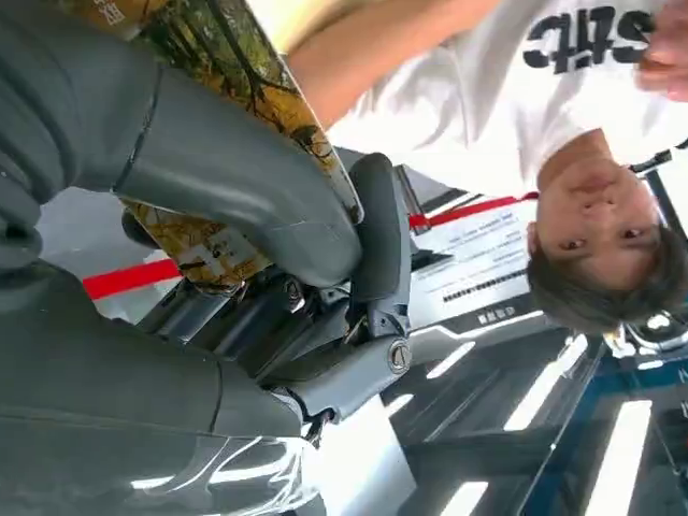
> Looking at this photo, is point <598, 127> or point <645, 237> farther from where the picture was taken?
That's point <598, 127>.
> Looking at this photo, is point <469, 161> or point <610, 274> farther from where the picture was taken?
That's point <469, 161>.
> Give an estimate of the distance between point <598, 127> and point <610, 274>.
Estimated: 8.3 in.
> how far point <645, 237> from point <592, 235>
I'd say 2.3 in.
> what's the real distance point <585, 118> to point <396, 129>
Roughly 10.1 in in a straight line.
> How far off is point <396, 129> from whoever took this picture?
Depth: 23.1 in.
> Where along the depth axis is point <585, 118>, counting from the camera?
Its depth is about 23.7 in.
